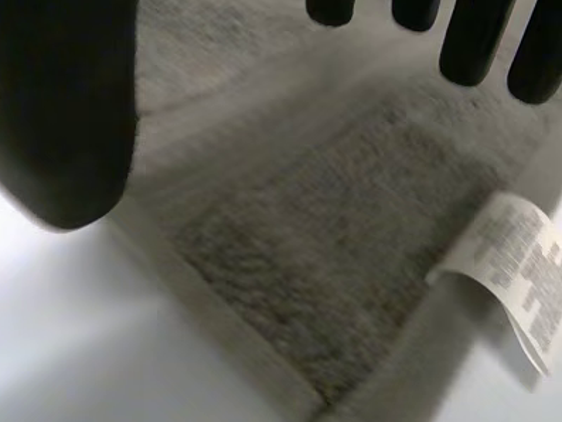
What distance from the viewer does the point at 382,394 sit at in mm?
186

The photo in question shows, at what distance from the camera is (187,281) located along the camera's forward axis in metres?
0.19

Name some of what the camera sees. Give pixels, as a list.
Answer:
- white care label (523,274)

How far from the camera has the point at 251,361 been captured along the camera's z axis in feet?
0.59

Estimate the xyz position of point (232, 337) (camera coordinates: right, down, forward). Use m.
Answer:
(-0.015, 0.040, 0.184)

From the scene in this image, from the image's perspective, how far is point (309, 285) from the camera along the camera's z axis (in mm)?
202

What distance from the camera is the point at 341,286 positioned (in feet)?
0.67

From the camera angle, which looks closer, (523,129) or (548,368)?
(548,368)

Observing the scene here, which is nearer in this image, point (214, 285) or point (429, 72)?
point (214, 285)

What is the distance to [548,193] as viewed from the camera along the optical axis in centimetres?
26.6

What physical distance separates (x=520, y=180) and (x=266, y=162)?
0.425 feet

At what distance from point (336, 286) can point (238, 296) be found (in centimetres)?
3.6

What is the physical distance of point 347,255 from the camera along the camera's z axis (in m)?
0.21

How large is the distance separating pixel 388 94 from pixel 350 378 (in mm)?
147

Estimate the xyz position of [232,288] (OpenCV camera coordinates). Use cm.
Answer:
(-1.6, 2.6, 19.4)

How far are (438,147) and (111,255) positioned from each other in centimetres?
15.6

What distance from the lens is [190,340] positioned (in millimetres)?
180

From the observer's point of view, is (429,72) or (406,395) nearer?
(406,395)
